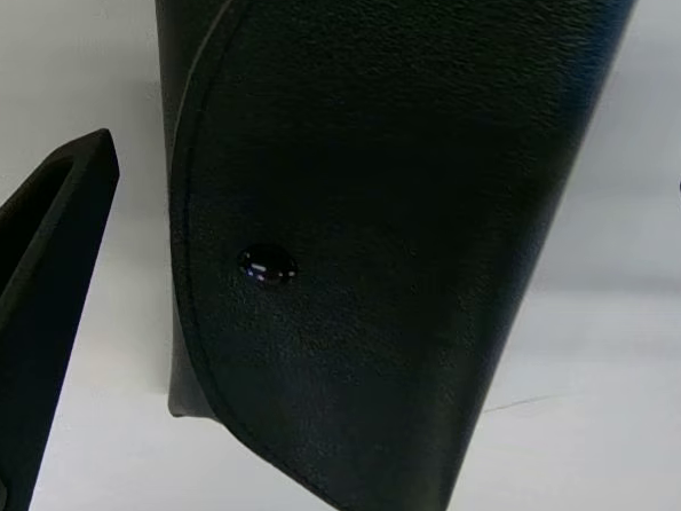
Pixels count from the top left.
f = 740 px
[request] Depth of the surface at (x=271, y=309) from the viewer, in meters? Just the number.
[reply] 0.127
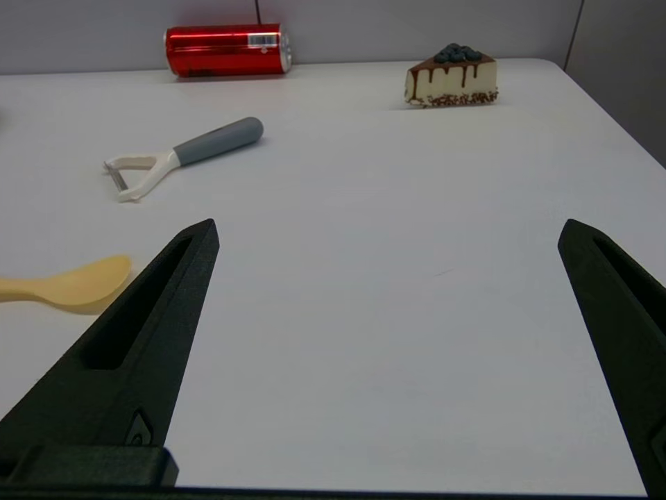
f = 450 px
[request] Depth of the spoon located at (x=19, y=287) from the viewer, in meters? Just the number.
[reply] 0.269
